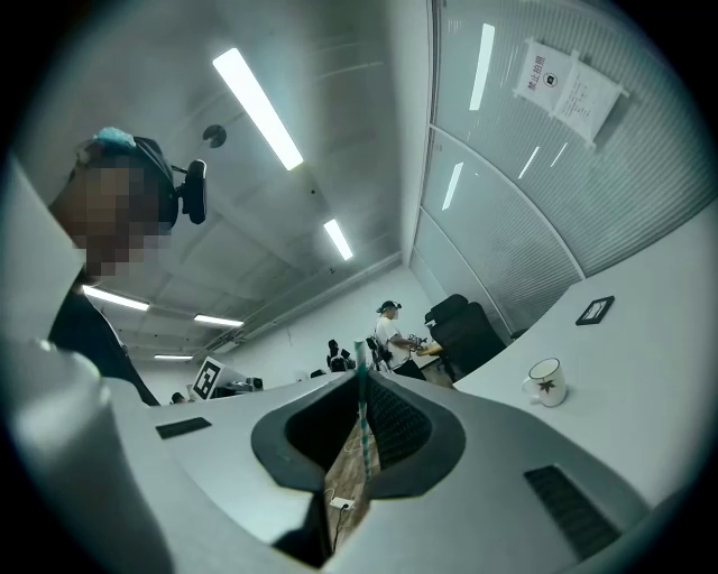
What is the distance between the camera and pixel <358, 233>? 3.91 m
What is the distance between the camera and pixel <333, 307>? 4.38 m
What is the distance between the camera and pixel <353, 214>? 3.37 m
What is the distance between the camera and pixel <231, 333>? 4.06 m
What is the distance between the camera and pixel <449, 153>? 1.15 m
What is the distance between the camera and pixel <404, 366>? 2.08 m
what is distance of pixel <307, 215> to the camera 2.98 m
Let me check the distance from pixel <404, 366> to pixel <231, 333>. 4.72 m
